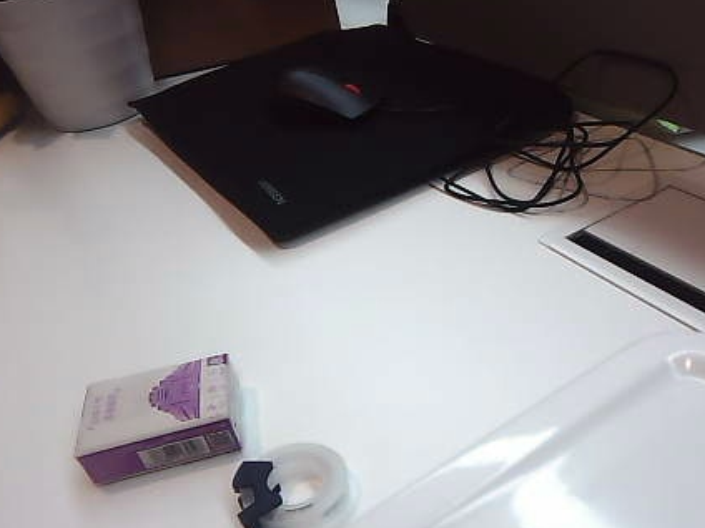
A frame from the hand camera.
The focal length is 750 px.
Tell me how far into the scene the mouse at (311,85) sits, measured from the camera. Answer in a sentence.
The range from the camera to the mouse at (311,85) is 64.1 centimetres.
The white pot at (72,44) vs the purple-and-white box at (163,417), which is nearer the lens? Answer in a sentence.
Comparing how far the white pot at (72,44) and the purple-and-white box at (163,417) are from the camera, the nearer is the purple-and-white box.
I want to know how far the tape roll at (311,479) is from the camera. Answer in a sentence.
From where the picture was taken, the tape roll at (311,479) is about 34.0 centimetres away.
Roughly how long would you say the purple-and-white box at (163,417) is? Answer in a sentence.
Physically, the purple-and-white box at (163,417) is about 7.7 centimetres in length.
